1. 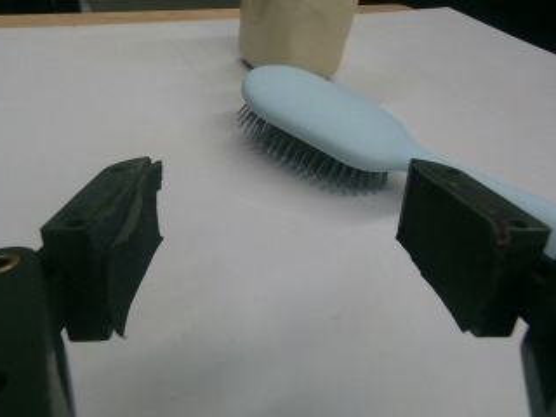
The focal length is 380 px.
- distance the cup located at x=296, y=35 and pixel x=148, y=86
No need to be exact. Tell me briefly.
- Close to 128 mm.
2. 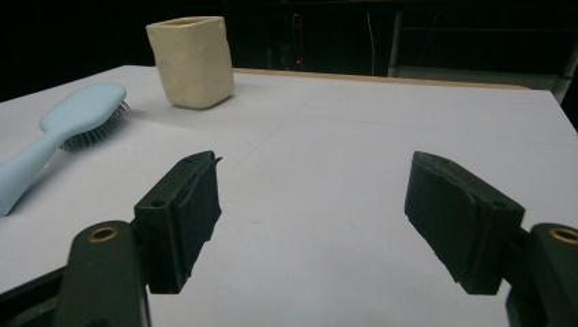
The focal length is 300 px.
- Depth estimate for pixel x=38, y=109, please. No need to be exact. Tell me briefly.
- Around 457 mm.
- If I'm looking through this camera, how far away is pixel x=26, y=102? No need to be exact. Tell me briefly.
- 488 mm.
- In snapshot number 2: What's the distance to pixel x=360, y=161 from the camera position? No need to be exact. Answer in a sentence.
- That's 265 mm.
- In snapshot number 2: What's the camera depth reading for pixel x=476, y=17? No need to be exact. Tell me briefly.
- Roughly 1343 mm from the viewpoint.
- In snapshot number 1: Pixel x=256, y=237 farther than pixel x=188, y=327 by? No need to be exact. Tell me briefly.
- Just about 44 mm.
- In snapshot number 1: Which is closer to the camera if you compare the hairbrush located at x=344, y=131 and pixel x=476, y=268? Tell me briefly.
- Going with pixel x=476, y=268.
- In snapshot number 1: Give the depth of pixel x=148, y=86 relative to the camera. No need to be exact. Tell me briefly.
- Depth: 307 mm.
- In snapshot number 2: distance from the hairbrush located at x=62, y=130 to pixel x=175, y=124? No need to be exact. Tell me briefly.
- 114 mm
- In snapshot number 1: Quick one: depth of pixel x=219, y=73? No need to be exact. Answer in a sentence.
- The depth is 344 mm.
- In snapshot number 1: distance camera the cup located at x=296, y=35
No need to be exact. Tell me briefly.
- Depth: 305 mm.
